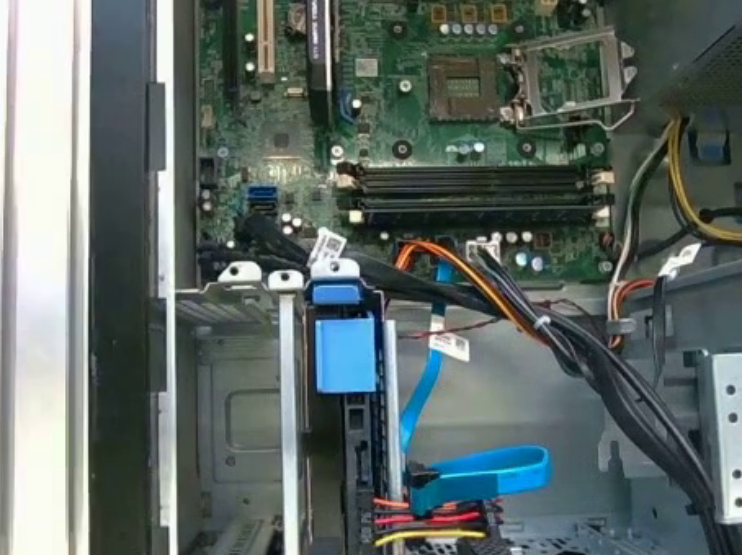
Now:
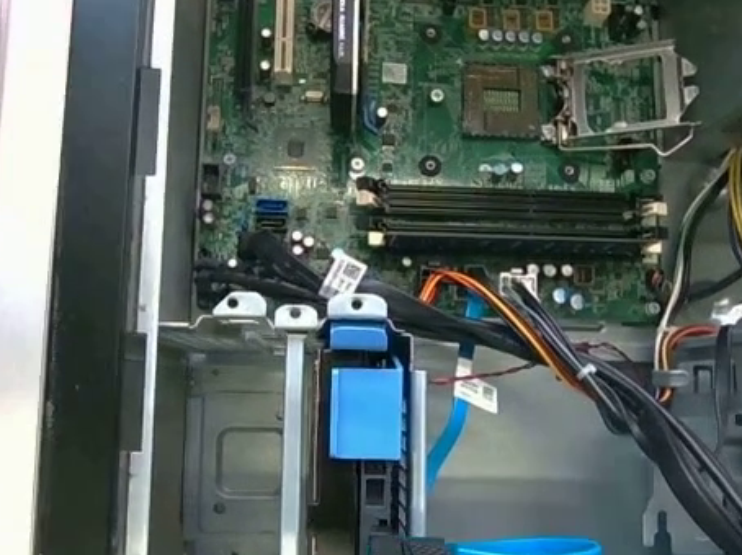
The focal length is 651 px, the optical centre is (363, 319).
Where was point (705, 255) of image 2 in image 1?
[651, 217]
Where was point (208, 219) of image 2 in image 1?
[207, 207]
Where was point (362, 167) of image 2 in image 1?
[341, 153]
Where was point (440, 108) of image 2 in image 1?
[409, 97]
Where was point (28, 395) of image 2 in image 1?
[57, 377]
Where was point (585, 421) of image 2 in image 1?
[548, 369]
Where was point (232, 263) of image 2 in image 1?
[230, 244]
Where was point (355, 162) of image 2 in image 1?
[335, 149]
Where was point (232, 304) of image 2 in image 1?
[234, 272]
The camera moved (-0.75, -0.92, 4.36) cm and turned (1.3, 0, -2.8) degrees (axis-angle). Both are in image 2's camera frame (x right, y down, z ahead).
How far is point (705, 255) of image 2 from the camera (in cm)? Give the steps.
Same point in image 1: (651, 217)
Lens distortion: small
Corrected for the turn = (651, 217) rotated by (-1.3, 0, 2.8) degrees = (654, 246)
Disparity in x = 654 - 705 = -51 px
Pixels from centre = 654 - 363 = 291 px
Depth = (focal length * move right - pixels from centre * move ahead) / disparity = (651 * (-0.75) - 291 * 4.36) / (-51) = (-488.25 - 1268.76) / (-51) = -1757.01 / (-51) = 34.5 cm
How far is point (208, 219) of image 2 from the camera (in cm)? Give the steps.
Same point in image 1: (207, 207)
Lens distortion: small
Corrected for the turn = (207, 207) rotated by (-1.3, 0, 2.8) degrees = (213, 215)
Disparity in x = 213 - 208 = 5 px, too small to triangulate
Depth: about 32.4 cm
